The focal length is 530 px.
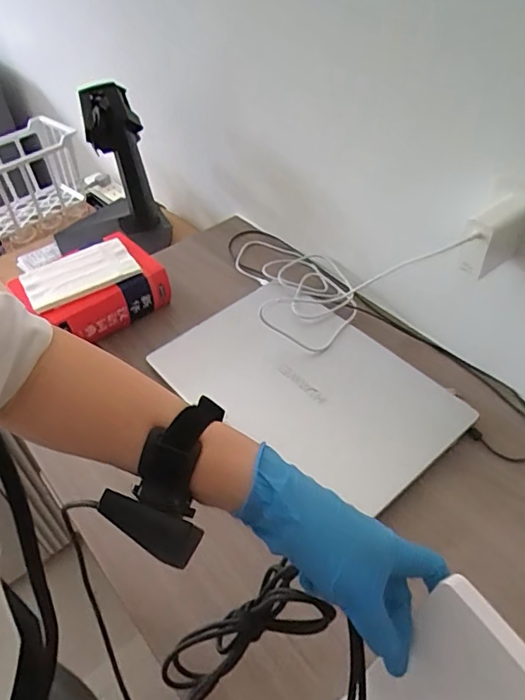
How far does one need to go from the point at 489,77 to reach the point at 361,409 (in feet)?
1.30

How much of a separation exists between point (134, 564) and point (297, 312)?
1.236ft

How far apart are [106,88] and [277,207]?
12.99 inches

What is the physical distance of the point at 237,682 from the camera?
467 millimetres

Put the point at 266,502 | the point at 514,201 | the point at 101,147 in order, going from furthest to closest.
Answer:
the point at 101,147
the point at 514,201
the point at 266,502

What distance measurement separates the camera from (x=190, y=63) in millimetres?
826

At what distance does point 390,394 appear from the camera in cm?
64.8

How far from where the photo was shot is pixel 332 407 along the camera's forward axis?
0.64 metres

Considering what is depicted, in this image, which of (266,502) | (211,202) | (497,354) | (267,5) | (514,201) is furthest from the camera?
(211,202)

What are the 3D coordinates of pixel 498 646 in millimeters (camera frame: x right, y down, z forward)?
(137, 172, 311)

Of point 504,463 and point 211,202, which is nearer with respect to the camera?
point 504,463

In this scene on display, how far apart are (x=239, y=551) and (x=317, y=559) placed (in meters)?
0.24

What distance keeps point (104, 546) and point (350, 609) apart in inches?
12.22

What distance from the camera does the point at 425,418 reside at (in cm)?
62.2

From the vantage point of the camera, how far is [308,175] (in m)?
0.77

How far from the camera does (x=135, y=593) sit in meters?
0.51

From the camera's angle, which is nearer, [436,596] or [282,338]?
[436,596]

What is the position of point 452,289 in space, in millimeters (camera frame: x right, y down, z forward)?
(219, -70, 606)

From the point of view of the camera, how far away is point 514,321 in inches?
24.22

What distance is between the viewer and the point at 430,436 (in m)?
0.61

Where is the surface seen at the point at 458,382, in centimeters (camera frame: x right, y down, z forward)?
(25.3, 4.2, 68.1)

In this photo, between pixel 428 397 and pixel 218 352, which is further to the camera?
pixel 218 352

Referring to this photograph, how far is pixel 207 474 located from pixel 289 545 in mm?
68
